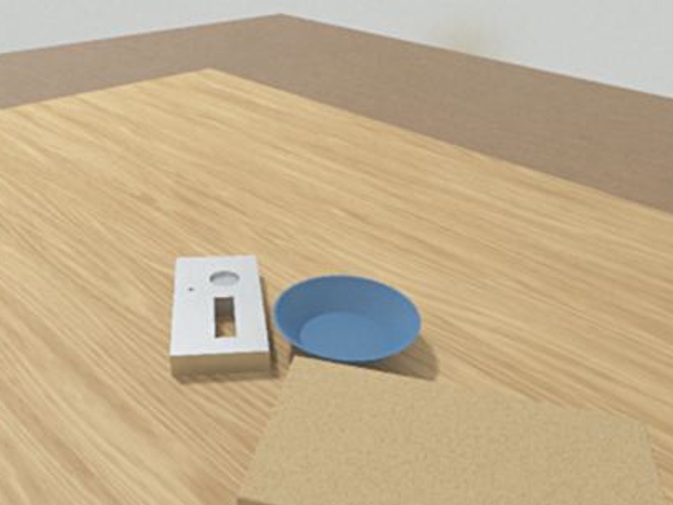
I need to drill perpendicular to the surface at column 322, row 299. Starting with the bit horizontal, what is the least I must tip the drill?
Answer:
~42°
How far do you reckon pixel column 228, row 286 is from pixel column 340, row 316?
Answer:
~4 inches
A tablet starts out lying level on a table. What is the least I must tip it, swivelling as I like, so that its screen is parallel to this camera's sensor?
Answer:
~61°
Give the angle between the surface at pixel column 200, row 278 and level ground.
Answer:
~1°
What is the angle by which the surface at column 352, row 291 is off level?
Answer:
~50°
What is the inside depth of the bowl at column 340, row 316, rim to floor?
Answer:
~1 inch
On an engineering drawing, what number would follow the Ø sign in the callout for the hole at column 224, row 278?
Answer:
~1 inch
